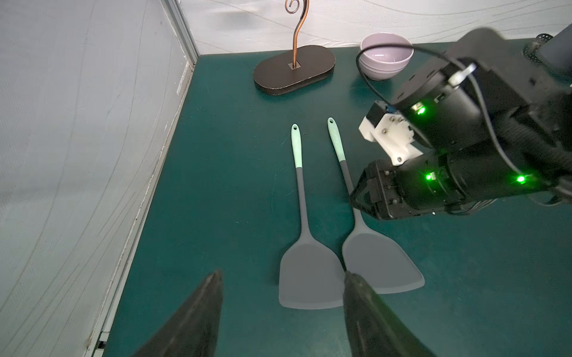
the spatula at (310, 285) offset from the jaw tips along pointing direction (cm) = 12.1
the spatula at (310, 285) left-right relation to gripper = right
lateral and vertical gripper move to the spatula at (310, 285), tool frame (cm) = right: 3.9 / down: 17.1
